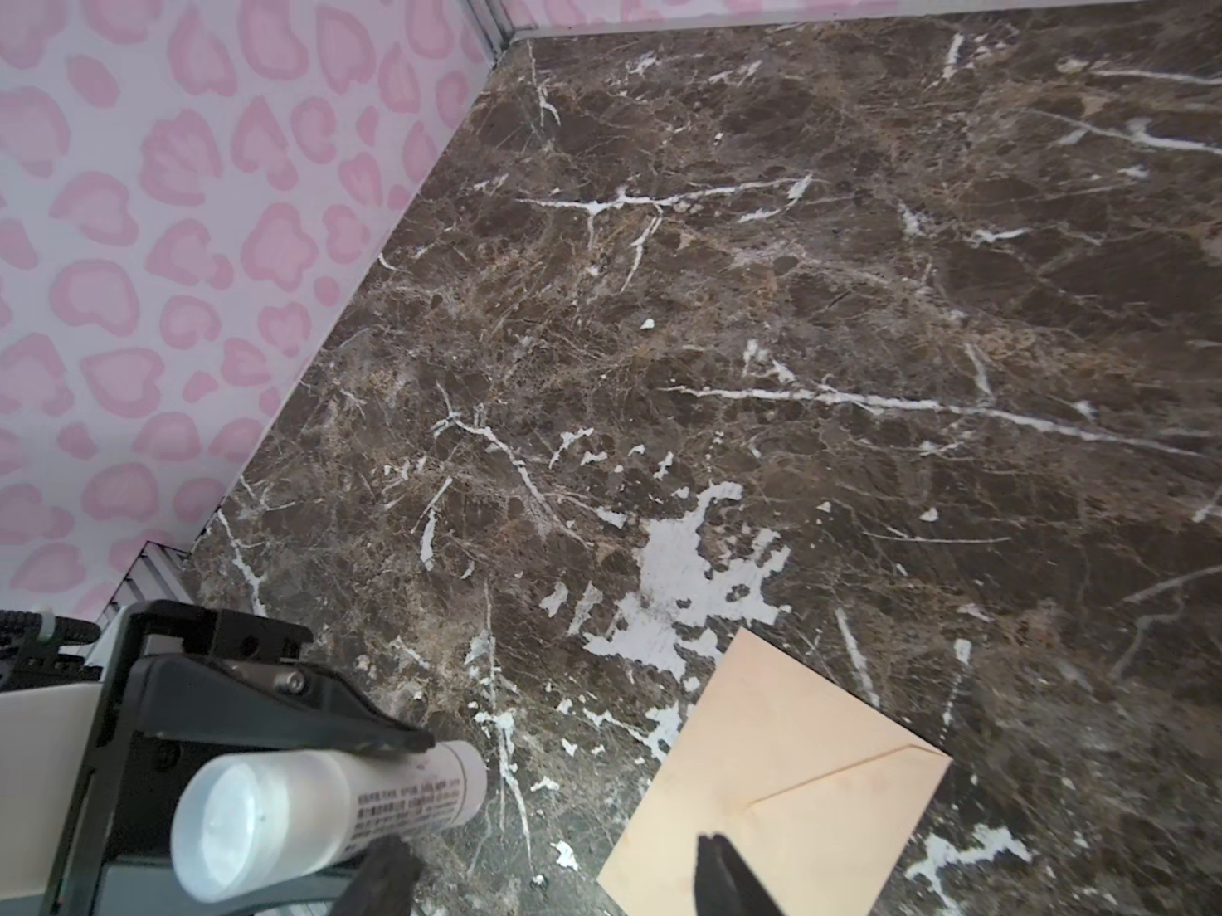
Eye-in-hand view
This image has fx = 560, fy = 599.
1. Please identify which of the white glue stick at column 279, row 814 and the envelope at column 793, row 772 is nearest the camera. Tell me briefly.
The white glue stick sits closer.
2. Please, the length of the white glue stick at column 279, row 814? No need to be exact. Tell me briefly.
It measures roughly 87 mm.
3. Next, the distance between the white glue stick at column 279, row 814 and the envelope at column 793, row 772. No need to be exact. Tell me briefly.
Best guess: 266 mm.
